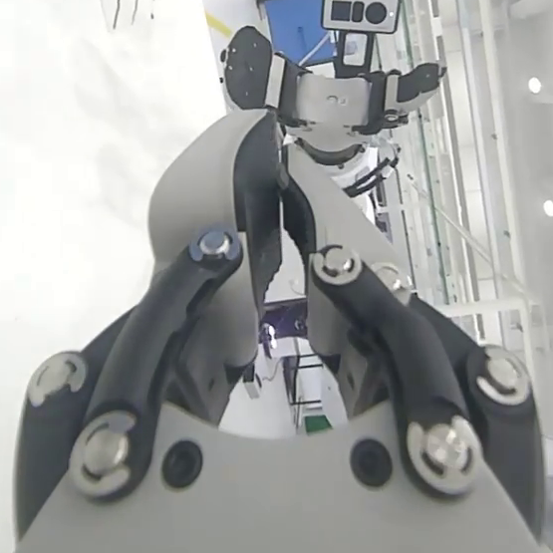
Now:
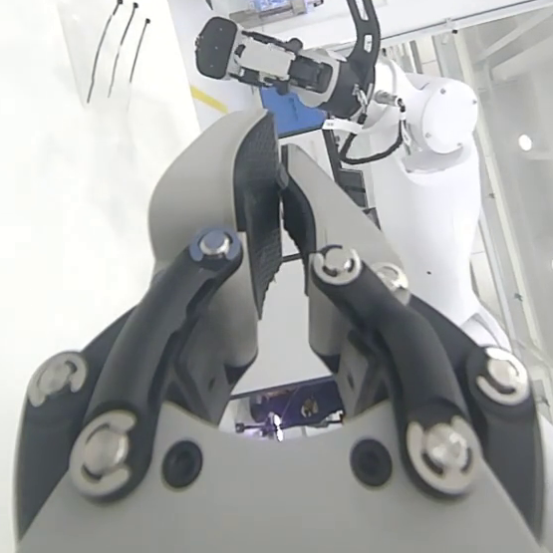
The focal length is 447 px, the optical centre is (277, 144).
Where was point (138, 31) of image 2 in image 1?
out of view
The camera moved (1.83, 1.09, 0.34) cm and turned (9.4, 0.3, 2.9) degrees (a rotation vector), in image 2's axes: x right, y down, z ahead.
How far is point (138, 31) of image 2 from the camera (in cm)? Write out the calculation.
Same point in image 1: out of view, so can't triangulate
Depth ~ 57.2 cm
